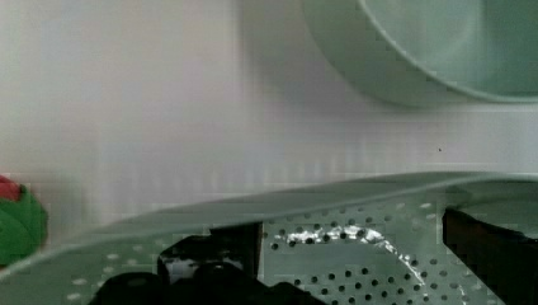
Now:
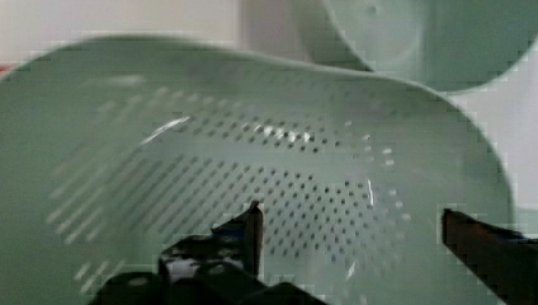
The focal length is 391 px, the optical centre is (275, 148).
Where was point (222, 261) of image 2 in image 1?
on the gripper
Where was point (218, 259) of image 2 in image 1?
on the gripper
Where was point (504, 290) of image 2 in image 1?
on the gripper
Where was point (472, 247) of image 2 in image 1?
on the gripper
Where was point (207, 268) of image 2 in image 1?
on the gripper
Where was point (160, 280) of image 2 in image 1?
on the gripper
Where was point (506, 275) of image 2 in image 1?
on the gripper
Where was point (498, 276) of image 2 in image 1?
on the gripper
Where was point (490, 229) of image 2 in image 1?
on the gripper
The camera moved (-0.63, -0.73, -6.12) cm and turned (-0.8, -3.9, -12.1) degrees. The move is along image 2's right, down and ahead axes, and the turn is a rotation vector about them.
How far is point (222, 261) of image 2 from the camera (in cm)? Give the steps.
In image 1: it moves with the camera, so can't triangulate
Depth ≈ 10.7 cm
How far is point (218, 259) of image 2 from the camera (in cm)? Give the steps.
In image 1: it moves with the camera, so can't triangulate
Depth ≈ 10.8 cm
